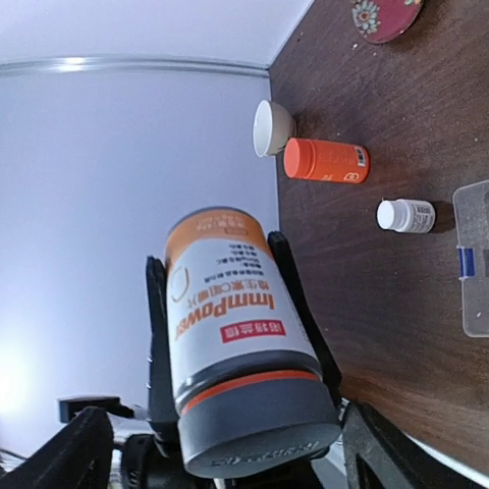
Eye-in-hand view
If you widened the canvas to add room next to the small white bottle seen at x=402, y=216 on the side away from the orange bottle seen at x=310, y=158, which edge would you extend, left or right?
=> Right.
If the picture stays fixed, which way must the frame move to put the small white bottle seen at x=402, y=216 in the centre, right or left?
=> Right.
